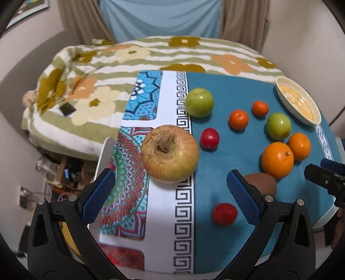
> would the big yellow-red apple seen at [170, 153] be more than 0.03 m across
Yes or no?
yes
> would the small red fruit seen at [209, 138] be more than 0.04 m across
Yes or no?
no
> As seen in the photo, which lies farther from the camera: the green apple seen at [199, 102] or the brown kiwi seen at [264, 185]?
the green apple
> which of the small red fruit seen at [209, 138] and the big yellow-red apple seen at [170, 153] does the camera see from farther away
the small red fruit
